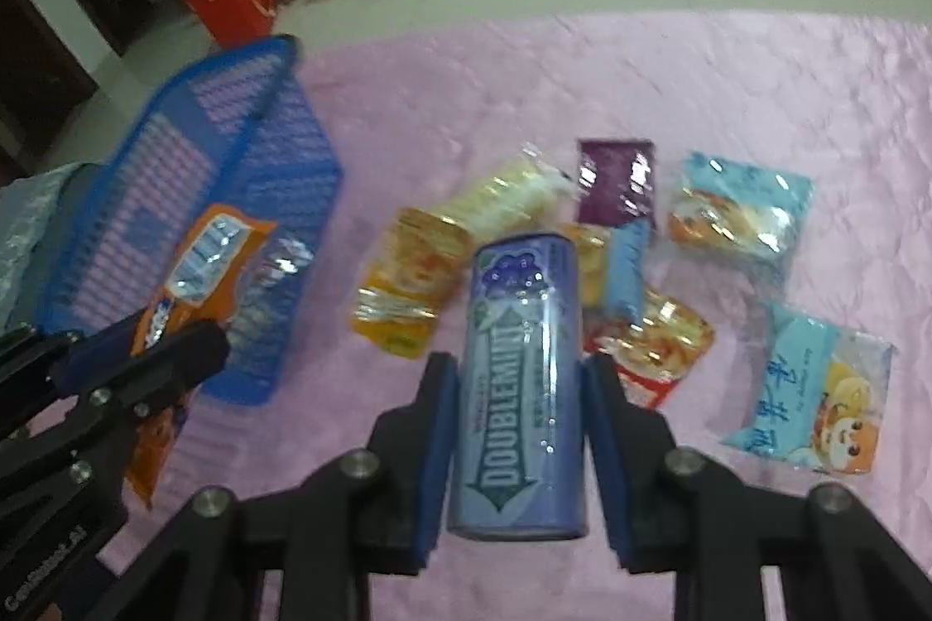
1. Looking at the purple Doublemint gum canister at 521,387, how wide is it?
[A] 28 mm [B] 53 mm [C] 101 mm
A
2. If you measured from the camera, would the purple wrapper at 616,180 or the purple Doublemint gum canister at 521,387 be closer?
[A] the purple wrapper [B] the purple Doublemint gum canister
B
